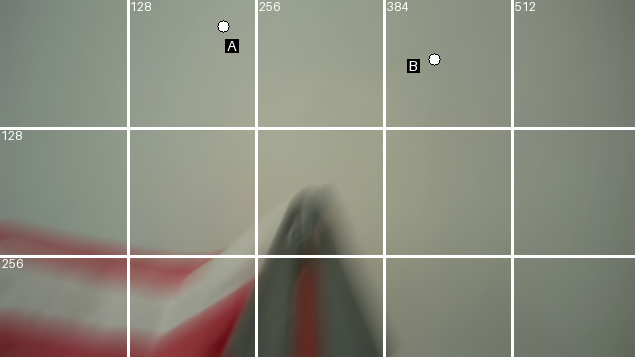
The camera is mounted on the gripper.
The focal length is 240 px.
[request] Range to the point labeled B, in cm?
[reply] 30.2
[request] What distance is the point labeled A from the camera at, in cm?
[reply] 34.2
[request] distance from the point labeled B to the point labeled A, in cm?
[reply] 29.3
